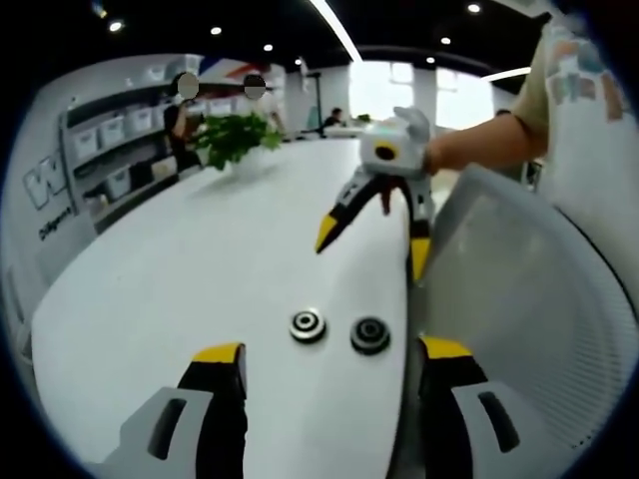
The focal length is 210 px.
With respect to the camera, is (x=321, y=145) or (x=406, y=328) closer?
(x=406, y=328)

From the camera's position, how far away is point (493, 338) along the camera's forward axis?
0.146m

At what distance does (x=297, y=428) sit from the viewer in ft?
0.470

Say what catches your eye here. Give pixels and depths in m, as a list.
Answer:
- green plant [232, 138]: 0.645 m

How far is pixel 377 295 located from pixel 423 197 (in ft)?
0.466

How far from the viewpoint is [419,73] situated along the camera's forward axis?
3.172 m

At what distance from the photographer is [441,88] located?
10.515 ft

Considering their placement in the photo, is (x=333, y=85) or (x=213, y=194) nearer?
(x=213, y=194)

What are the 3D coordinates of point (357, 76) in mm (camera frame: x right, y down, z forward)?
(661, -3735, 3554)

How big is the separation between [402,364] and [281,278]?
20.9 centimetres

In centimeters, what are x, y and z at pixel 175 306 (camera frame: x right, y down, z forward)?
(-24.3, 9.6, 26.6)

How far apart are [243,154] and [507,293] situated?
0.831m

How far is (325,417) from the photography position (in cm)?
15.3

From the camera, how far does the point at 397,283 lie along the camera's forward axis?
0.293 meters

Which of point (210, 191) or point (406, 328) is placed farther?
point (210, 191)

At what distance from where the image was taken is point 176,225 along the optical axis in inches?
19.98

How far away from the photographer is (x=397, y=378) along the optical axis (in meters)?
0.181

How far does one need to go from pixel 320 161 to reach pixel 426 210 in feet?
2.675
